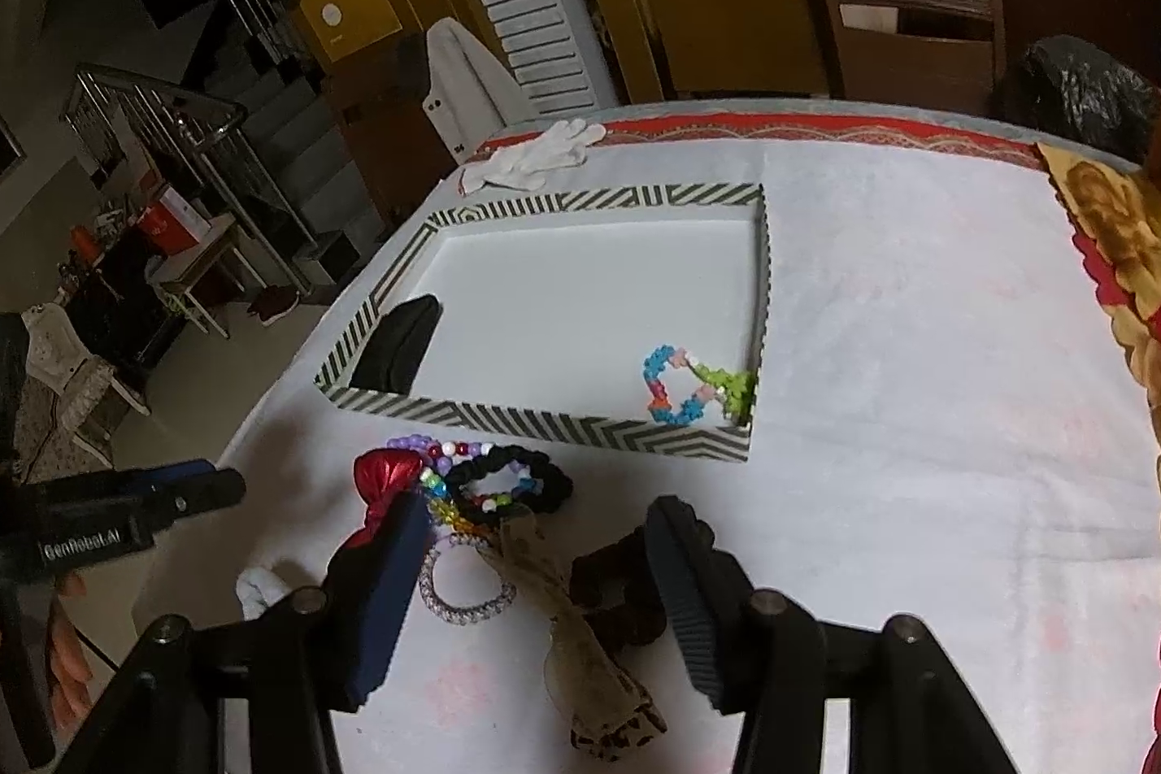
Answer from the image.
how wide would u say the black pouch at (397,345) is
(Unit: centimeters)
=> Something like 5 cm.
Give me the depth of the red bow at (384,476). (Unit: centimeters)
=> 31 cm, roughly.
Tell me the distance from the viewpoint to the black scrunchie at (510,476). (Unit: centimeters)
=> Maybe 30 cm.
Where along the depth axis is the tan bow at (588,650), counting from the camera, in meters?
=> It's about 0.19 m away.
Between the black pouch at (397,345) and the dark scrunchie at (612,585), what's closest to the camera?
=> The closer one is the dark scrunchie.
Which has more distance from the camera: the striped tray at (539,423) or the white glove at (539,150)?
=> The white glove, it's more distant.
